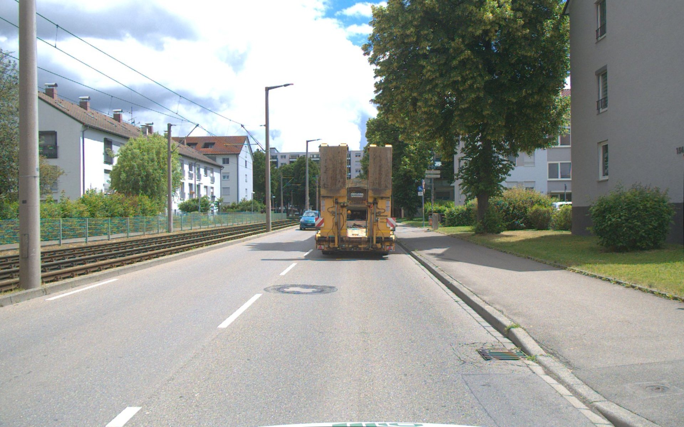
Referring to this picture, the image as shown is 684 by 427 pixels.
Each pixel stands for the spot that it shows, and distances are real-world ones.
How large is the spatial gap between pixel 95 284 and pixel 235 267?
4.23m

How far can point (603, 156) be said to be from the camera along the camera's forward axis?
21.8 metres

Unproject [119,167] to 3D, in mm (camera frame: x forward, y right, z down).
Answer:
(47905, -18994, -3423)

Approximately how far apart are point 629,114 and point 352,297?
1388cm

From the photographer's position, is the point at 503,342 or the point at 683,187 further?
the point at 683,187

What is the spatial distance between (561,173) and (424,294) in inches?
1656

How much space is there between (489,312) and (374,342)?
2.55 meters

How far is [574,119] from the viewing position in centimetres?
2457

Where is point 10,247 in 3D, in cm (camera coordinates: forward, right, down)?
(2170, -1274, 133)

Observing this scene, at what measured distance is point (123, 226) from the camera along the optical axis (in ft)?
105

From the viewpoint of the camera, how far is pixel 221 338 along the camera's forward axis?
680 cm

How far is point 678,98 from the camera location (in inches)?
639

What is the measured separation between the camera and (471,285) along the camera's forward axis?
10912 mm

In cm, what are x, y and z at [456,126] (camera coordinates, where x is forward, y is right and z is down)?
(2455, 464, -342)

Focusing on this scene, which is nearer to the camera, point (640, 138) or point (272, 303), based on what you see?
point (272, 303)

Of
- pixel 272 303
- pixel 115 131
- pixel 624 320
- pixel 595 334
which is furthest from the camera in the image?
pixel 115 131

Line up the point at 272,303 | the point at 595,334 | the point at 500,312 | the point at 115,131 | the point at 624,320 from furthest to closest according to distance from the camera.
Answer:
the point at 115,131
the point at 272,303
the point at 500,312
the point at 624,320
the point at 595,334

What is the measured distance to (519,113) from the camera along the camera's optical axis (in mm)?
26092

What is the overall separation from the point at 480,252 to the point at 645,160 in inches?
230

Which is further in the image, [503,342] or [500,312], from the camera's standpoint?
[500,312]

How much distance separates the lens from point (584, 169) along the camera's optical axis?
2351 cm

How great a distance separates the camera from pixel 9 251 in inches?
853

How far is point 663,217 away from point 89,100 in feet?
188
